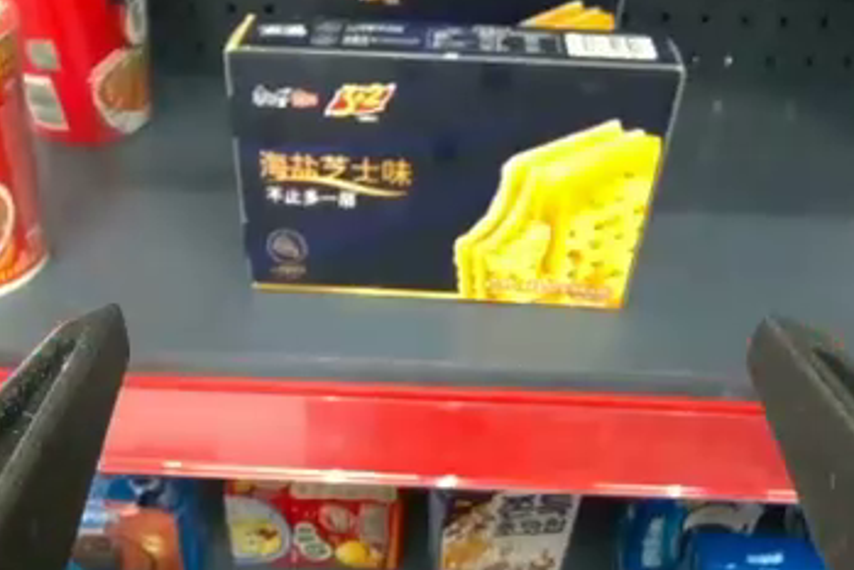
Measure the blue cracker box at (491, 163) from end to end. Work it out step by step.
Actual size ~ 14.6 cm
Edges: (235, 149), (658, 173)
Apparent size = sqrt((658 - 235)**2 + (173 - 149)**2) = 424 px
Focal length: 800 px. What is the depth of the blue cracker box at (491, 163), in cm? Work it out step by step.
Depth = focal length * actual size / apparent size = 800 * 14.6 / 424 = 27.5 cm
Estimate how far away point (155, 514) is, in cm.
59.7
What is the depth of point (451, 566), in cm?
59.6
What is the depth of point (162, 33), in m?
0.48
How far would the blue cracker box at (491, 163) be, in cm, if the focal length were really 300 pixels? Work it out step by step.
Depth = focal length * actual size / apparent size = 300 * 14.6 / 424 = 10.3 cm
